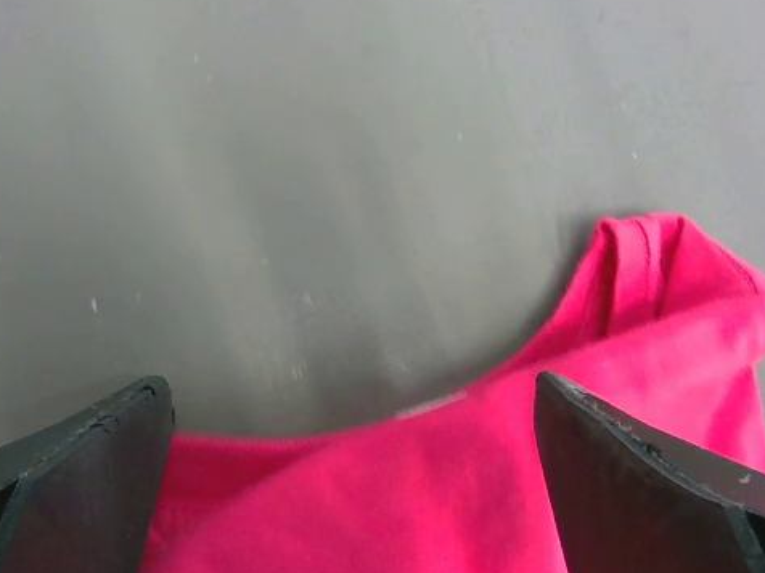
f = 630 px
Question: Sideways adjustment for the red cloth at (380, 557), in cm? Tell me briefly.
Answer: Roughly 0.8 cm to the right.

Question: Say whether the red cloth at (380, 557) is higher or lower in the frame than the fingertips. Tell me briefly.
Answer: The red cloth at (380, 557) is lower in the frame.

